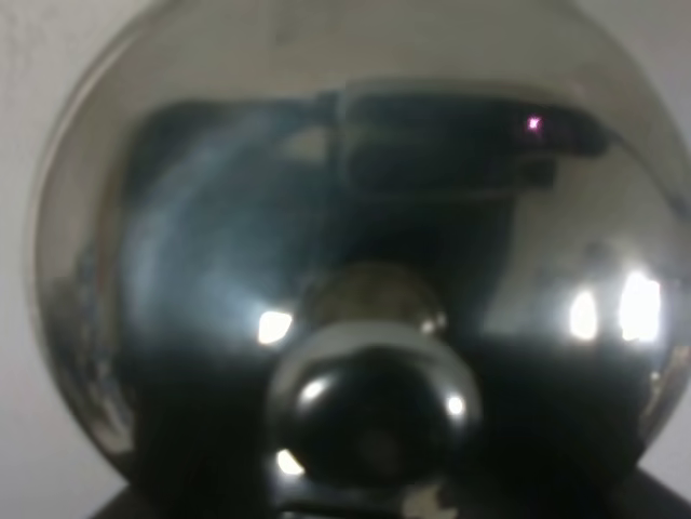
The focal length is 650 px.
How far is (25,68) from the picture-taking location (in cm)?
15.0

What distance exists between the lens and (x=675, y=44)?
5.64 inches

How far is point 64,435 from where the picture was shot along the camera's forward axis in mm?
188

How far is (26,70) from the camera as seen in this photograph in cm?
15.0

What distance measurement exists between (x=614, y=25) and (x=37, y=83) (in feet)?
0.426

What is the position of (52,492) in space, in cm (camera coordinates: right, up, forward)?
(-8.7, -6.8, 19.6)

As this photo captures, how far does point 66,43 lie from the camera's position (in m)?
0.147

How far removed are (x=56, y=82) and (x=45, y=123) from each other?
1.0 cm

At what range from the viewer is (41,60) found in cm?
14.9

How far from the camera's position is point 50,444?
19.0 cm

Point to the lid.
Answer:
(217, 239)

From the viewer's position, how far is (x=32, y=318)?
0.571ft

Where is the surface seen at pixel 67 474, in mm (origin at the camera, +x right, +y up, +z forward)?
(-81, -62, 193)
